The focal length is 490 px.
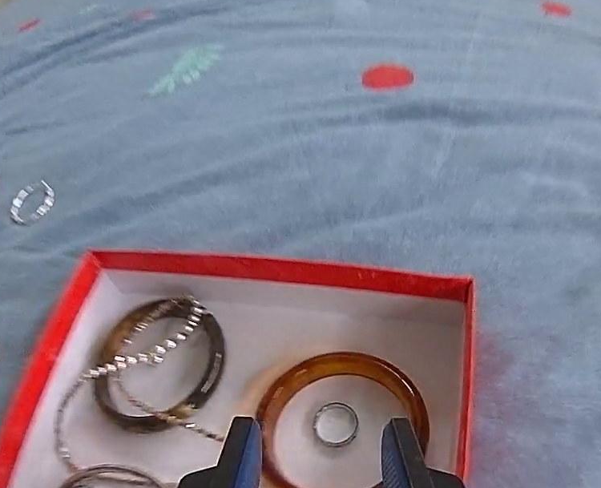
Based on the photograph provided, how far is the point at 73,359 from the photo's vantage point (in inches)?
9.55

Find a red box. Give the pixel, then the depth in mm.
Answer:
(276, 264), 230 mm

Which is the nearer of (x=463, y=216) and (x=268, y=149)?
(x=463, y=216)

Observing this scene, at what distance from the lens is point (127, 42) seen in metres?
0.556

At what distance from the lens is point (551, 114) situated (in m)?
0.338

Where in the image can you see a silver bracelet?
(31, 203)

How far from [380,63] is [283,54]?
9.9cm

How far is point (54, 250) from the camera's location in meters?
0.313

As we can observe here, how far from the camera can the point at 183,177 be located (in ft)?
1.123

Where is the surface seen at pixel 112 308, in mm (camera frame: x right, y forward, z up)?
(-108, 267, -34)

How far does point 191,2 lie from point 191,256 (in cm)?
52.8

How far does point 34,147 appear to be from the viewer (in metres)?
0.417

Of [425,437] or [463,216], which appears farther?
[463,216]

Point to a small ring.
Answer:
(336, 423)

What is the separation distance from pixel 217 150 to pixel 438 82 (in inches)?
7.46

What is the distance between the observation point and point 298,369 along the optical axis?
219 millimetres

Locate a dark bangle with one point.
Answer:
[216,363]

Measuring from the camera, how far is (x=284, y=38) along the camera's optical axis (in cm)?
49.0

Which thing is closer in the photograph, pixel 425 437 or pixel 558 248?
pixel 425 437

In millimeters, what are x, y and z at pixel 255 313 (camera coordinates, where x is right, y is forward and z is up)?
(-23, 253, -36)

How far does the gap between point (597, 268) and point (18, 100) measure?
0.603m

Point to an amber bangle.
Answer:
(350, 368)
